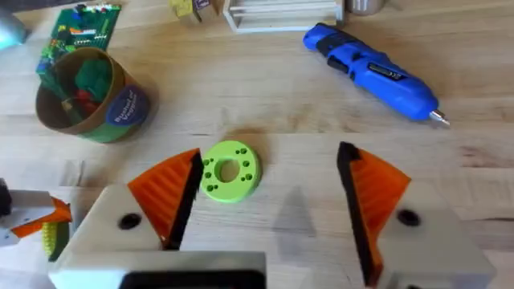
Give me the range from the camera to the bucket at (120, 115). Reply in plain English.
45.3 centimeters, roughly.
I'd like the real length of the blue screwdriver at (402, 91), please. Reply in plain English.
I make the blue screwdriver at (402, 91) about 22.5 centimeters.
For a two-finger grasp, how wide is the blue screwdriver at (402, 91)? Reply in plain English.
Best guess: 4.8 centimeters.
